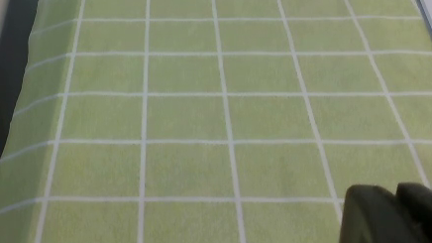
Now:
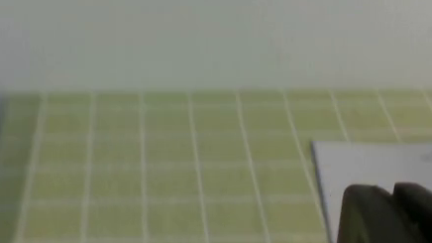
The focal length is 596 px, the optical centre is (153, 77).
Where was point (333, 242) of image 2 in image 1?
[427, 21]
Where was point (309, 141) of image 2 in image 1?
out of view
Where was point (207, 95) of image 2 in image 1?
out of view
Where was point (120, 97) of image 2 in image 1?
out of view
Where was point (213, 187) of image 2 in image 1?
out of view
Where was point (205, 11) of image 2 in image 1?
out of view
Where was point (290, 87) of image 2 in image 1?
out of view
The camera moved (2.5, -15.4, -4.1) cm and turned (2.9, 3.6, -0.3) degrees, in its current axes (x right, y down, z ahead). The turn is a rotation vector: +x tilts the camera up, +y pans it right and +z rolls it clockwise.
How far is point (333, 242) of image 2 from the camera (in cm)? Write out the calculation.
Match in image 1: (427, 21)
Lens distortion: small
Corrected for the turn = (427, 21) rotated by (-2.9, -3.6, 0.3) degrees = (382, 54)
Parallax in y = 54 - 242 = -188 px
Pixels from centre = 54 - 77 = -23 px
Depth = (focal length · move down - pixels from centre · move ahead) / parallax = (596 · (-15.4) - (-23) · (-4.1)) / (-188) = (-9178.4 - 94.3) / (-188) = -9272.7 / (-188) = 49.3 cm
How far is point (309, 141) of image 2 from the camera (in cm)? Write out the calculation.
Match in image 1: out of view, so can't triangulate
Estimated depth ≈ 59.4 cm
